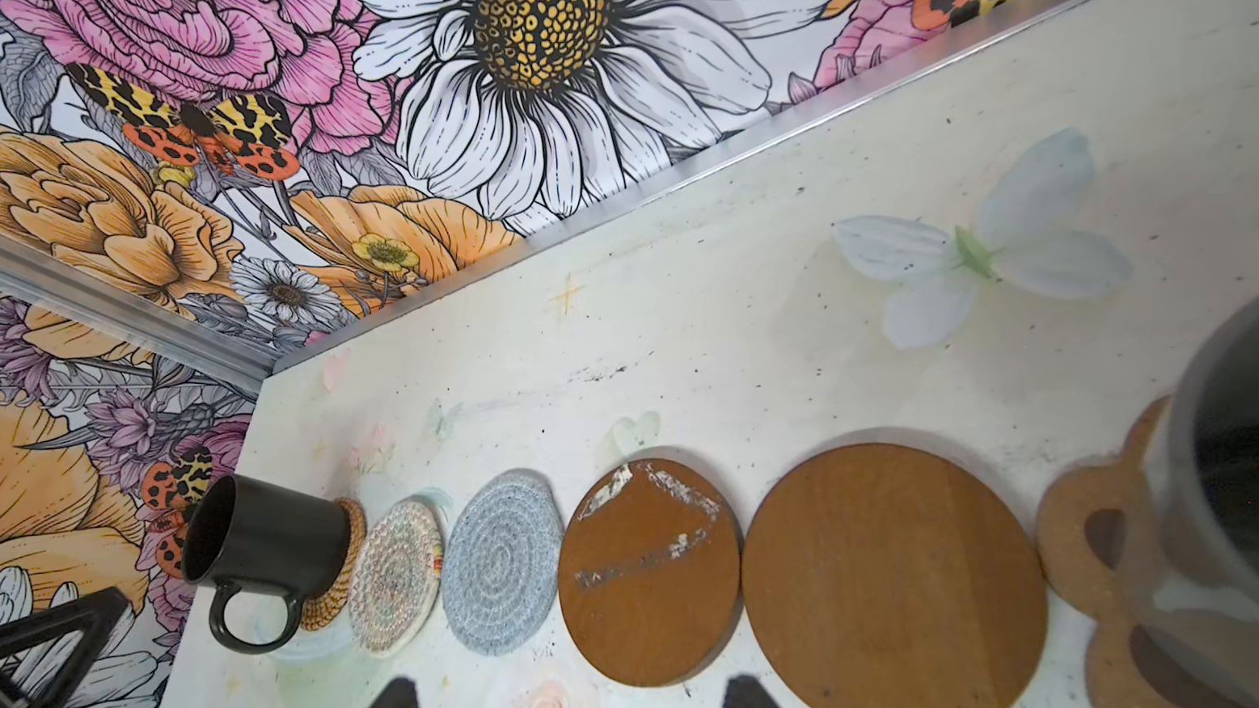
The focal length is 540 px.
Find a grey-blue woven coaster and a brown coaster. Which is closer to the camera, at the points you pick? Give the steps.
Grey-blue woven coaster: pixel (506, 537), depth ≈ 36.1 cm
Brown coaster: pixel (894, 587), depth ≈ 21.8 cm
Compare the depths: 21.8 < 36.1
Answer: brown coaster
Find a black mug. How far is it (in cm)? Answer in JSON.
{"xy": [269, 537], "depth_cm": 42.2}
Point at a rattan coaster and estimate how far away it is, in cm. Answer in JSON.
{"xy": [393, 592], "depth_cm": 41.3}
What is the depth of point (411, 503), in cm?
43.6
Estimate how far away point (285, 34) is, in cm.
35.9
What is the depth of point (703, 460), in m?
0.301
